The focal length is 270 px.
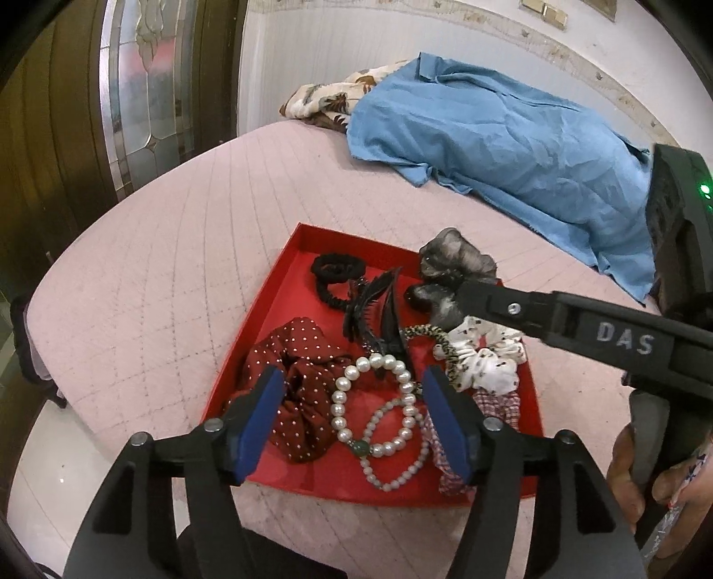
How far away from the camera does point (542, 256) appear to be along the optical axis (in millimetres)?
427

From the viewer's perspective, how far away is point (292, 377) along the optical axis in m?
0.158

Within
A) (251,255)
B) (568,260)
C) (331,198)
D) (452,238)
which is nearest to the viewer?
(452,238)

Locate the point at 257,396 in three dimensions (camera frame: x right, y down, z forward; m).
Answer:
(-0.035, 0.035, 0.090)

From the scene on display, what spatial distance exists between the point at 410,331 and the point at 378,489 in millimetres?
126

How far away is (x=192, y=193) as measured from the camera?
0.358 metres

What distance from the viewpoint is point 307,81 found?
0.781 meters

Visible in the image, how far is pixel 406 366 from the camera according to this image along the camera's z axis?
0.600 ft

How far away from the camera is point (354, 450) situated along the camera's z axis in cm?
15.0

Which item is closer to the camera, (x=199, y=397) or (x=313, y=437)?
(x=313, y=437)

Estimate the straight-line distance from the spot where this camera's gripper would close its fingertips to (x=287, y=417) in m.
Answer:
0.050

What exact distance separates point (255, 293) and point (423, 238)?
9.49 inches

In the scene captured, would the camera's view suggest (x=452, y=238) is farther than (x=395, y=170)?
No

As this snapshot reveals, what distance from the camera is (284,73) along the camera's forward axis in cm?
77.2

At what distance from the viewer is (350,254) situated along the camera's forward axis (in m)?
0.284

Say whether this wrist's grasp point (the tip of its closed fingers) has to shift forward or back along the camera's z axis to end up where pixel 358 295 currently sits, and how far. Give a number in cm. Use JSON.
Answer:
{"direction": "forward", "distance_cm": 8.3}

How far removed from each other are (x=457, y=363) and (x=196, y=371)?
20.0 centimetres

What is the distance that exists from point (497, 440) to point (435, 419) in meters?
0.031

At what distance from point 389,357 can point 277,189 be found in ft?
1.101

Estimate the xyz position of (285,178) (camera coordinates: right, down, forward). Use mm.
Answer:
(-116, -205, 426)

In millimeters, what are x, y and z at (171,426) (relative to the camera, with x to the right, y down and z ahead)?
(-130, 91, 147)

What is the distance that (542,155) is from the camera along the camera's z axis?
446mm

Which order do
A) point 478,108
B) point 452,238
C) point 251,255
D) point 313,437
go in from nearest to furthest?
1. point 313,437
2. point 452,238
3. point 251,255
4. point 478,108

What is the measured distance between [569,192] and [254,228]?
2.168 ft

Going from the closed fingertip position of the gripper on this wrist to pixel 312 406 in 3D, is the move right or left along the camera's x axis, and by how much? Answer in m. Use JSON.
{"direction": "left", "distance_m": 0.024}

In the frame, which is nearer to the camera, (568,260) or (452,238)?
(452,238)

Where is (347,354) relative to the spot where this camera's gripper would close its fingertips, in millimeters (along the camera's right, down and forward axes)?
(-4, 3, 53)
